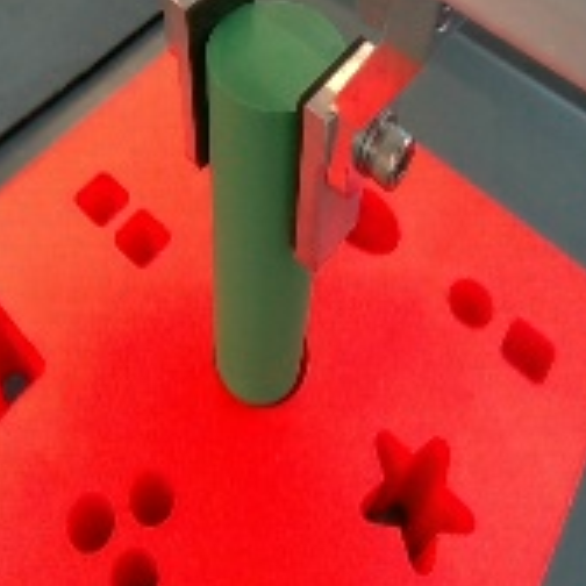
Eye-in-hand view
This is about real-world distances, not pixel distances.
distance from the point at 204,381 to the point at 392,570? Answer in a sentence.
The distance is about 8 cm.
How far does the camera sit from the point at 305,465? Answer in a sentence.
It's 19 cm away.
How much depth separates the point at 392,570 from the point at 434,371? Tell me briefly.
Around 4 cm deeper.
